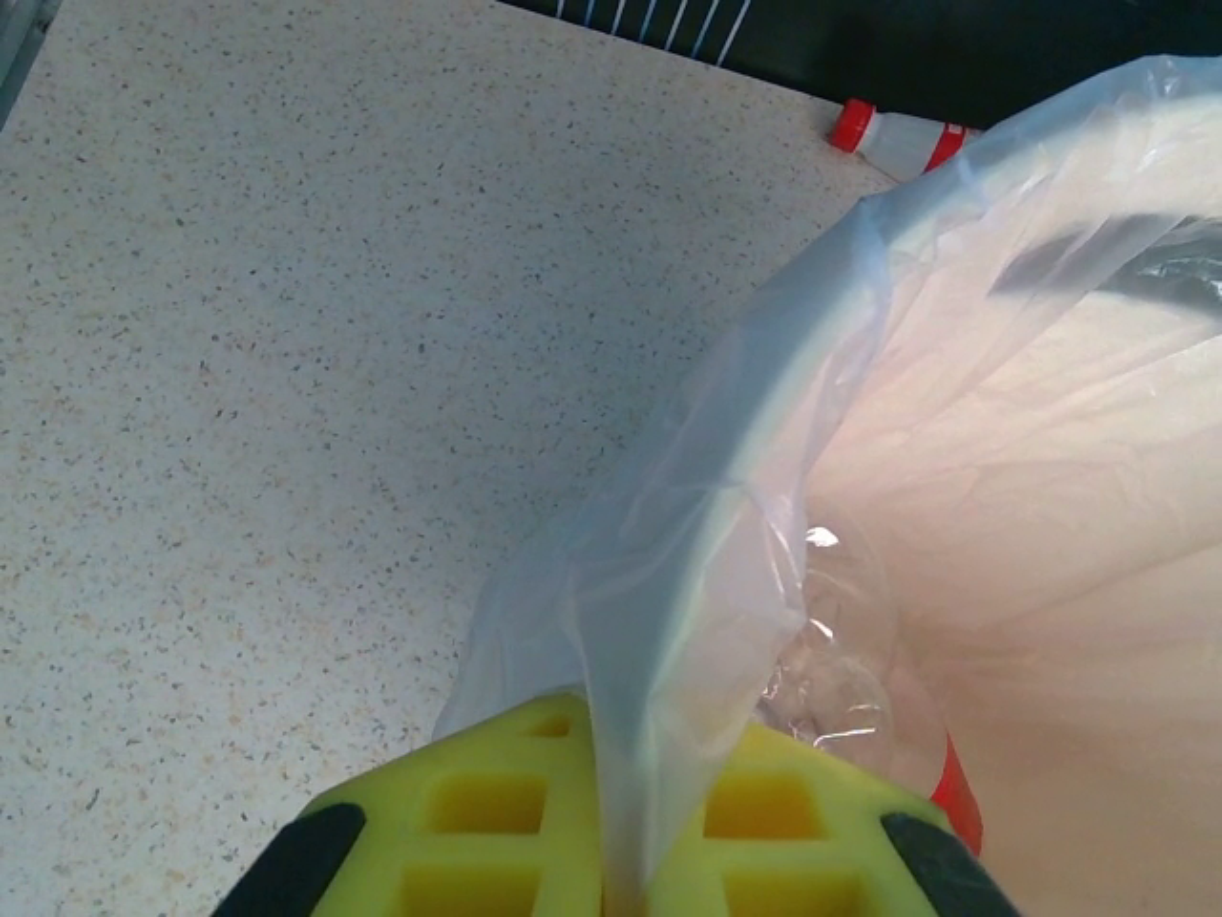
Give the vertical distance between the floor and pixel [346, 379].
0.0 inches
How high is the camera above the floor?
14.5 inches
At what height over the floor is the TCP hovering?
10.7 inches
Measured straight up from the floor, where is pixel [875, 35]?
2.0 inches
